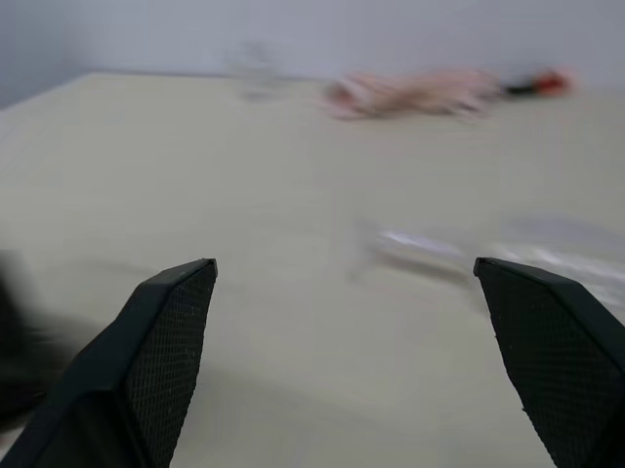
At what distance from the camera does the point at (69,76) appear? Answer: About 821 millimetres.
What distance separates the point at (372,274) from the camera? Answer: Close to 281 millimetres.
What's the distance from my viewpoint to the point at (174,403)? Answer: Maybe 73 millimetres.
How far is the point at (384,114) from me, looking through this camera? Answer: About 490 millimetres.
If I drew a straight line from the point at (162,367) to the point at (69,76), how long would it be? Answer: The distance is about 971 millimetres.
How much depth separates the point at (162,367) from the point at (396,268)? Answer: Approximately 213 millimetres.
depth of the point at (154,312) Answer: Estimated at 68 millimetres.
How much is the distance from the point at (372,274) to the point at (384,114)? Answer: Around 282 millimetres.
